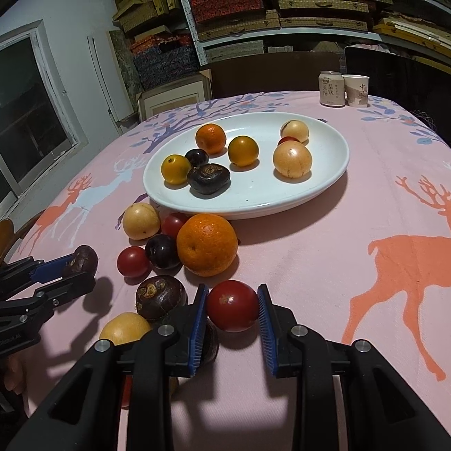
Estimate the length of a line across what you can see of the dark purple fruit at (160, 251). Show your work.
Physical span ≈ 3.0 cm
Edge pixels: (157, 234), (165, 269)
Span in the image = √((165 - 157)² + (269 - 234)²) = 36 px
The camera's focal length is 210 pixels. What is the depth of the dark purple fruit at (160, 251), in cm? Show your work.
Depth = focal length × physical span / span in the image = 210 × 3.0 / 36 = 17.5 cm
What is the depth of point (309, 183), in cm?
21.2
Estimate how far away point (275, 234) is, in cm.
18.6
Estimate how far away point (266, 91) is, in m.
1.11
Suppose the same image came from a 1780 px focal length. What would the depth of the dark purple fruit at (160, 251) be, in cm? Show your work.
Depth = focal length × physical span / span in the image = 1780 × 3.0 / 36 = 148.3 cm
